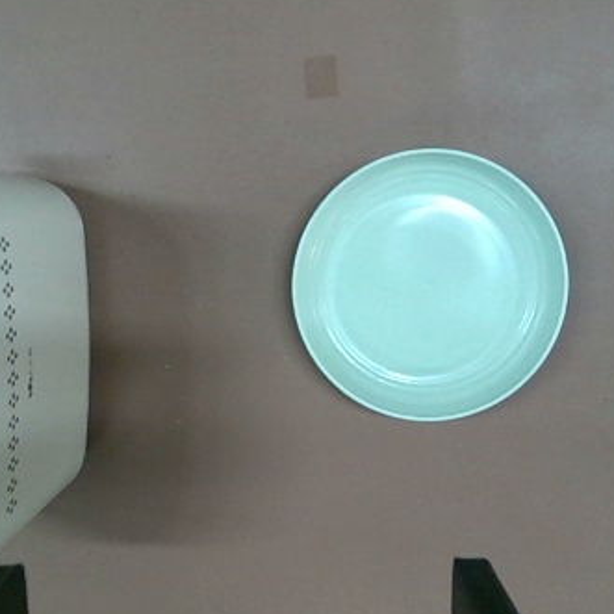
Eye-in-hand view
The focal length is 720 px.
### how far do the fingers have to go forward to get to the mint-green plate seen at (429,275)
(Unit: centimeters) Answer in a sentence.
Only counting the approach direction, the mint-green plate is forward of the fingertip plane by 37.7 cm.

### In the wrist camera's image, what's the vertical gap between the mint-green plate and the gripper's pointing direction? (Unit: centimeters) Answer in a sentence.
In the wrist view, the vertical jog that puts the tool tip in line with the mint-green plate is 5.3 cm up.

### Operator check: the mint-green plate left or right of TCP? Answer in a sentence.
To line up with the mint-green plate, the gripper must shift right.

